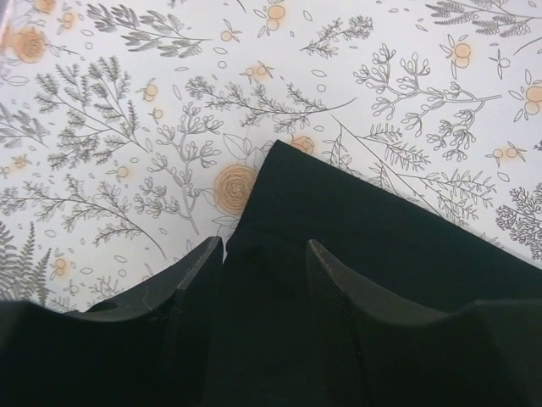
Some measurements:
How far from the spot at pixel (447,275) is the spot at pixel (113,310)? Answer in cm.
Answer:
22.9
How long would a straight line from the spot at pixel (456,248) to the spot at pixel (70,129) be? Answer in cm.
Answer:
31.4
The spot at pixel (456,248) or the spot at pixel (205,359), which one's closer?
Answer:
spot at pixel (205,359)
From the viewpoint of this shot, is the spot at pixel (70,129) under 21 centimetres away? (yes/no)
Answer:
No.
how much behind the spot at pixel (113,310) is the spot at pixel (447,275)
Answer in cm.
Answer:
16.1
